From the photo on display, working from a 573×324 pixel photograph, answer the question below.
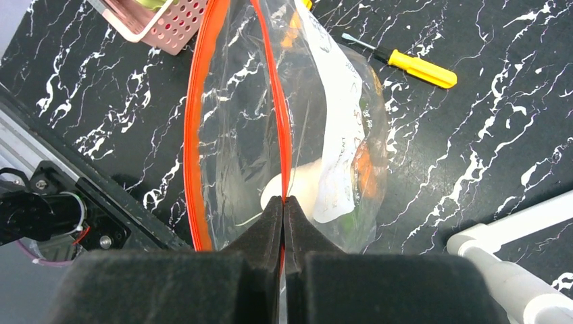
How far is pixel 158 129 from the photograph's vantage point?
1.430 ft

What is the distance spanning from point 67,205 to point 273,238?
45.6cm

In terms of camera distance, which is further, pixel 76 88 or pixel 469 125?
pixel 76 88

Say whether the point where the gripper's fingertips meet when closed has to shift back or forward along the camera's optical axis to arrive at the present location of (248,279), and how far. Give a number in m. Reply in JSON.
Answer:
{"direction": "back", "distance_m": 0.107}

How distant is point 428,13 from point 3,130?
2.262ft

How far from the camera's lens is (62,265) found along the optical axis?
0.470 meters

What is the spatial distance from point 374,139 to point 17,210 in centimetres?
43.8

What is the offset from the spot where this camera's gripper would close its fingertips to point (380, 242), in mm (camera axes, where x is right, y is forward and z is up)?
(120, 222, -80)

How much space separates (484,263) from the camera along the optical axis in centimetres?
26.5

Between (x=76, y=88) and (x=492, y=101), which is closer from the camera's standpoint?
(x=492, y=101)

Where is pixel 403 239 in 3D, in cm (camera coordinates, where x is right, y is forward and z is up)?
(14.6, 36.6, -9.4)

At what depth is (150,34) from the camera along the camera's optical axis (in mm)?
355

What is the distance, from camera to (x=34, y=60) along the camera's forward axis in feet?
1.587

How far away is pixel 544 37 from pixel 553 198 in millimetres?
185

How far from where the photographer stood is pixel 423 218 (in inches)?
14.22

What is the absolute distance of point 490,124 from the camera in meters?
0.346

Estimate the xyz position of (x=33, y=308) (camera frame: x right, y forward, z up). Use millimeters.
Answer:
(-422, 483, -240)

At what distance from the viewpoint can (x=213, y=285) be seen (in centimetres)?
3.2

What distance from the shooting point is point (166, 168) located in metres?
0.433

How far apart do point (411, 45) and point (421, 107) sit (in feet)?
0.260

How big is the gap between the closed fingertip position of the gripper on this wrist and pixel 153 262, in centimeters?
11.7

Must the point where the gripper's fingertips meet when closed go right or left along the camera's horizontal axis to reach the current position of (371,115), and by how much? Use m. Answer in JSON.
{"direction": "right", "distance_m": 0.104}

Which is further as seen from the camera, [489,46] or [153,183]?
[153,183]

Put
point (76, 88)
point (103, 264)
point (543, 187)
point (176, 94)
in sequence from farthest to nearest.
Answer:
point (76, 88) > point (176, 94) > point (543, 187) > point (103, 264)

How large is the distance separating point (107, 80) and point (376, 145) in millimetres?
417

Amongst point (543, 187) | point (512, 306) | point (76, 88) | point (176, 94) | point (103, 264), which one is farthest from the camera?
point (76, 88)

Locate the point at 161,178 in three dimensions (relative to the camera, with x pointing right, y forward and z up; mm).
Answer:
(-188, 435, -20)
